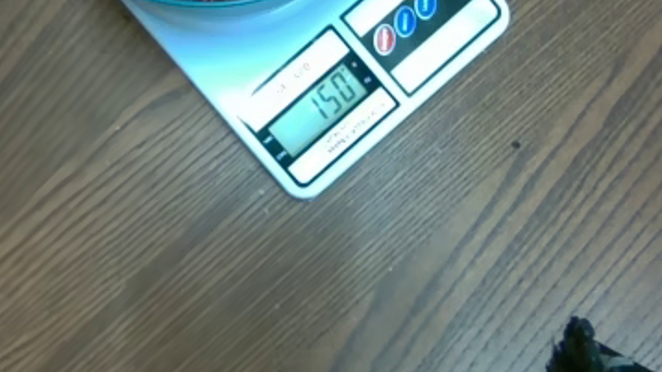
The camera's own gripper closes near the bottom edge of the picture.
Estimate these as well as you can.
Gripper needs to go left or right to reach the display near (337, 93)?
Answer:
For the display near (337, 93), it's right.
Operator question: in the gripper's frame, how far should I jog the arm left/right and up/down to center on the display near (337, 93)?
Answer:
It's 34 millimetres right and 39 millimetres down in the gripper's frame.
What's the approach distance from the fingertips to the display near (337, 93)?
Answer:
225 millimetres in the pointing direction.
